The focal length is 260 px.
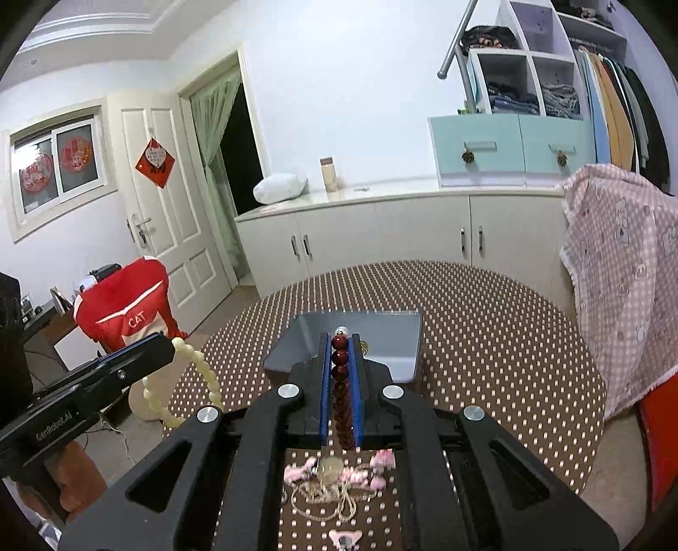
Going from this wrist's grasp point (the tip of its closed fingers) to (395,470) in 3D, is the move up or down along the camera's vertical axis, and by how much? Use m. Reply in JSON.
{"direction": "down", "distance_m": 0.123}

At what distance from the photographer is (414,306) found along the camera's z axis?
38.2 centimetres

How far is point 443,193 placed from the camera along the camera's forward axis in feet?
2.840

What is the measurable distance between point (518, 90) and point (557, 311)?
117.4cm

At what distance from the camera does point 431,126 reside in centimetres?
84.1

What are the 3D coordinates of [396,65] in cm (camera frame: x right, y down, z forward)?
(30.8, -110.7, 101.4)

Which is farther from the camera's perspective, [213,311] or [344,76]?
[213,311]

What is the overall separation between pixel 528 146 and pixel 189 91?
2.540m

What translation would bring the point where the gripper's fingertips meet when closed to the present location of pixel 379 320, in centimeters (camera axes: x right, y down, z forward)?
(4.3, 1.0, 14.3)

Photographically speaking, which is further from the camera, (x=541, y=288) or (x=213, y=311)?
(x=213, y=311)

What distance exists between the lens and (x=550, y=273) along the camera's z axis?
792mm

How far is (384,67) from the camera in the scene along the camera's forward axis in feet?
3.436

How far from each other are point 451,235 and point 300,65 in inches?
52.26

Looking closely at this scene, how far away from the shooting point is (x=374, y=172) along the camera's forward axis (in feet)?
4.485

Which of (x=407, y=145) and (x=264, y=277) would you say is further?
(x=264, y=277)

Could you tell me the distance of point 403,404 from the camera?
0.237 ft

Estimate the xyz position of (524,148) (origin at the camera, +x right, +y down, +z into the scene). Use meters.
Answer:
(0.712, -0.489, 0.723)

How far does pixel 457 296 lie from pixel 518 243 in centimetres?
68.0

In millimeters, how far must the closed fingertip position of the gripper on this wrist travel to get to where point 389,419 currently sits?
61

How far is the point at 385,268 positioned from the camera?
1.705ft

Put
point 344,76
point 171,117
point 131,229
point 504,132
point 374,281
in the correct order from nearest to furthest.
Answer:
point 374,281 → point 504,132 → point 344,76 → point 131,229 → point 171,117

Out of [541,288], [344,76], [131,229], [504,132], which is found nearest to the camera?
[504,132]

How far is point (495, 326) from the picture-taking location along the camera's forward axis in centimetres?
29.4

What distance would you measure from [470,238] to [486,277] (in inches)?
22.36

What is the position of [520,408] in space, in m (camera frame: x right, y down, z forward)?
(0.173, 0.125, 0.179)

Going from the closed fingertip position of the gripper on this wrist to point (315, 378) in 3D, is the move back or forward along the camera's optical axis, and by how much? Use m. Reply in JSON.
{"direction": "back", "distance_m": 0.044}

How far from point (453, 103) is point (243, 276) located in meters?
2.342
